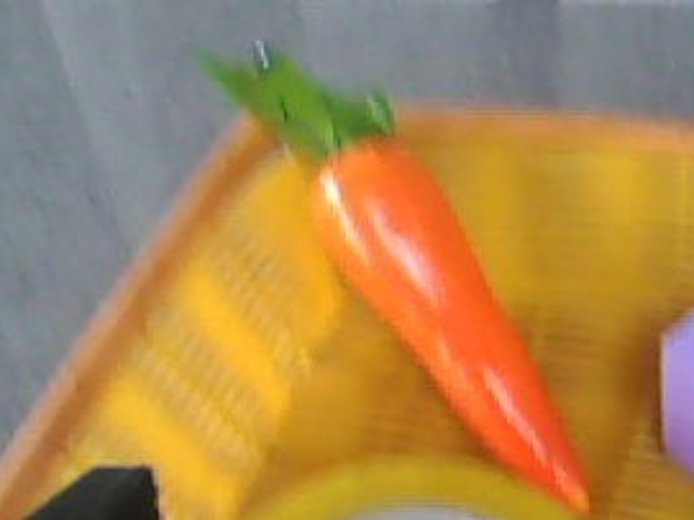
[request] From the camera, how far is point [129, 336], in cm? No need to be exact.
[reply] 37
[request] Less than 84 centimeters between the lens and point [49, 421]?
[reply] Yes.
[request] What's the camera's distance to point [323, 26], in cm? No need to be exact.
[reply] 61
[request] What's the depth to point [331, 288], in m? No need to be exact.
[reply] 0.44
